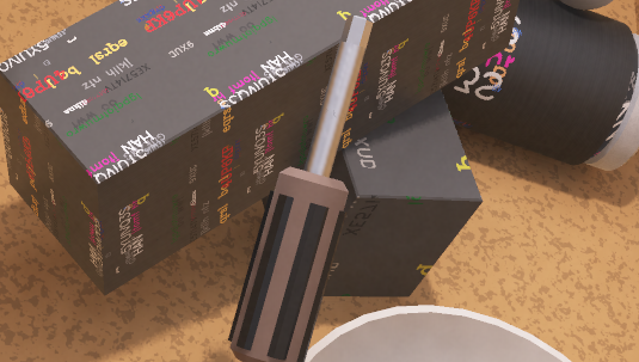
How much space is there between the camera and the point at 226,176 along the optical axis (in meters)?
0.650

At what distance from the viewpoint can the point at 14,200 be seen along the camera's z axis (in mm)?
714

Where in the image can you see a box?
(255, 61)

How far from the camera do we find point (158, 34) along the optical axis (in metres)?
0.633

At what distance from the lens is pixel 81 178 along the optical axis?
0.603m

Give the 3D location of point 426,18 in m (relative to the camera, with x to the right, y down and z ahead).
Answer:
(0.042, -0.063, 0.670)

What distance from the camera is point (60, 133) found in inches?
23.77

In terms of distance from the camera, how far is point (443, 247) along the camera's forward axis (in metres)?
0.740

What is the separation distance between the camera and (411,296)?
0.770 meters

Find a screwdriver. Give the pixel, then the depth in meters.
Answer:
(300, 232), 0.595 meters

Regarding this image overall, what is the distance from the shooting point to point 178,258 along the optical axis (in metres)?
0.730

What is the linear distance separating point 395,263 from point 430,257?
0.051 ft

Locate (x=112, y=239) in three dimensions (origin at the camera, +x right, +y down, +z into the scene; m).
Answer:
(-0.075, 0.021, 0.626)
